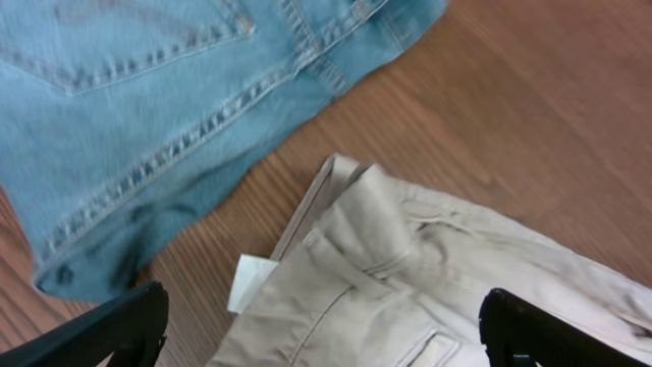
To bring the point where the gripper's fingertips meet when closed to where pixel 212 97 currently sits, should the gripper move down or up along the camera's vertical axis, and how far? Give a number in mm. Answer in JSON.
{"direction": "up", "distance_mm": 87}

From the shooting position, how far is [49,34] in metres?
0.209

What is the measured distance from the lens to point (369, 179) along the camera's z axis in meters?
0.154

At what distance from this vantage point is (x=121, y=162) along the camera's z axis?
0.188m

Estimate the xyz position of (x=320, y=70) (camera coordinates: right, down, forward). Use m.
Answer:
(-0.004, -0.073, 0.214)

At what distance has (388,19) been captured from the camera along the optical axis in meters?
0.221

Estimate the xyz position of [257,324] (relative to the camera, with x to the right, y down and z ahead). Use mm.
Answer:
(-41, 83, 196)

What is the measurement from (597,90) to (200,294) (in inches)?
14.22

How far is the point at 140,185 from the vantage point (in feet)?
0.618

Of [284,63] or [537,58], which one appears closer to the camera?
[284,63]

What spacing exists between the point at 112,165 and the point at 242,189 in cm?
7.8

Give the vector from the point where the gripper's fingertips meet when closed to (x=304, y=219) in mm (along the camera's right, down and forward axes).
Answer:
(-15, -9, 134)

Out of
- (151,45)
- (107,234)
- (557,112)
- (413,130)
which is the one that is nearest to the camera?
(107,234)

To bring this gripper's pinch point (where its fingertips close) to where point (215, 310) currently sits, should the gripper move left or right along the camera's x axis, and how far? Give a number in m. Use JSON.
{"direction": "left", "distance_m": 0.070}

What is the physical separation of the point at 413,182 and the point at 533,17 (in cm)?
19.9

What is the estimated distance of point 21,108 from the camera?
192 mm

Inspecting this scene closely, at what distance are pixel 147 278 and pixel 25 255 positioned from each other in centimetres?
7.3

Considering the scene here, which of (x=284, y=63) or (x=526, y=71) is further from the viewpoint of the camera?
(x=526, y=71)

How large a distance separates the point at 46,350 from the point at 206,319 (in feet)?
0.535

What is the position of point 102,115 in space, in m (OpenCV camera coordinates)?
(-0.132, -0.040, 0.193)

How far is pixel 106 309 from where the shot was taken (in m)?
0.073

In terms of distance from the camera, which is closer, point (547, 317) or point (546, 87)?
point (547, 317)

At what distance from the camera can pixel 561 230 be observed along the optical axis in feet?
0.833

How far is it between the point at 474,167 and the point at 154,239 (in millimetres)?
232

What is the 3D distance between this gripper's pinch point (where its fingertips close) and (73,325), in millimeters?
58

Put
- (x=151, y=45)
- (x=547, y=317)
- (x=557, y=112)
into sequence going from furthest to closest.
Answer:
(x=557, y=112) → (x=151, y=45) → (x=547, y=317)

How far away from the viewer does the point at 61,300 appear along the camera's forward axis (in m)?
0.200
